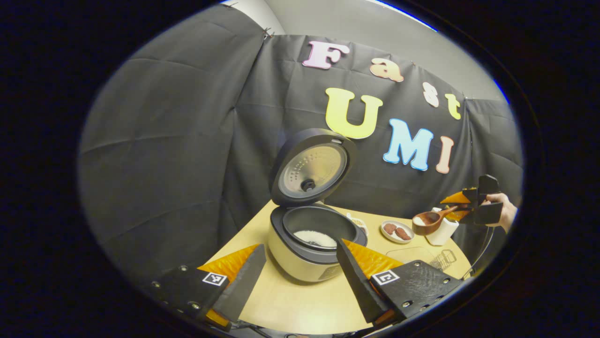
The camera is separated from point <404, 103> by 29.9 inches.
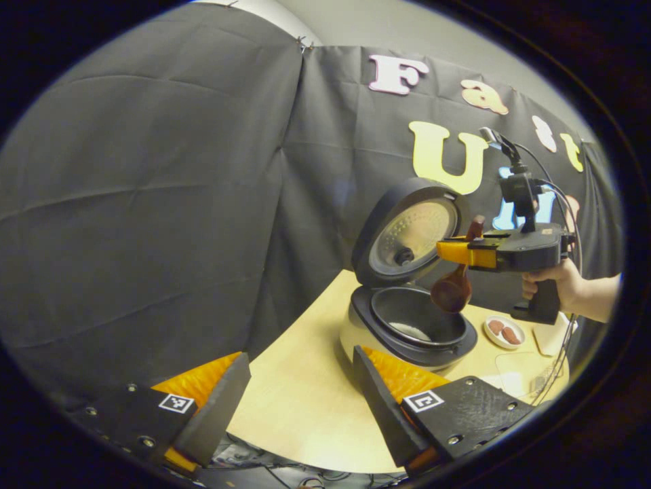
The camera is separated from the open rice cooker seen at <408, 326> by 19.3 inches.
